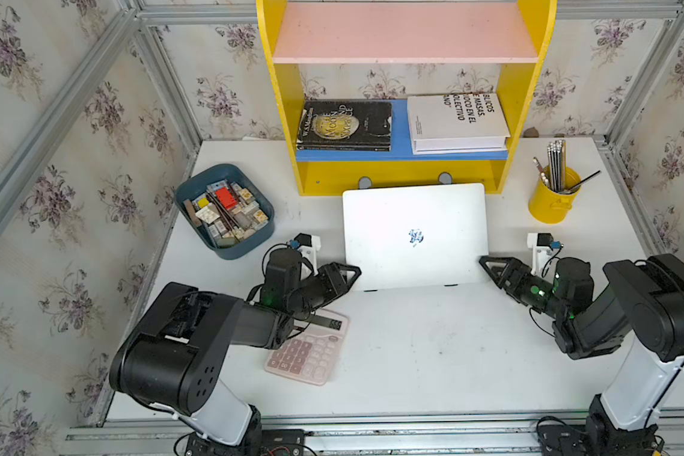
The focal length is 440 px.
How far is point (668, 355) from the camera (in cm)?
51.1
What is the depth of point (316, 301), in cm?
81.8
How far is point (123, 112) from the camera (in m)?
0.947
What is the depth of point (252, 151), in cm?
124.2
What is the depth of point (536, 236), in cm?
89.3
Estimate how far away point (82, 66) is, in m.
0.802
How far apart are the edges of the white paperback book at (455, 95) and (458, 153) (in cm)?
15.4
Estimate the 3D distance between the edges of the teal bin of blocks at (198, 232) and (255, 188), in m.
0.161
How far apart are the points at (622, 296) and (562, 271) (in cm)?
20.5
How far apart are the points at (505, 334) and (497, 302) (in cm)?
6.9
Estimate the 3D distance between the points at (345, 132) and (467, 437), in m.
0.662
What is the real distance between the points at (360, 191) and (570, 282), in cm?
44.5
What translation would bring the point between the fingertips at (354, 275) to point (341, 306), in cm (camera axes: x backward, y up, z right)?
-0.1, -6.6, -2.9
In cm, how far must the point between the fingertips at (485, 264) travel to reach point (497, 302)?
8.1
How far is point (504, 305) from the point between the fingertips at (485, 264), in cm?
9.1
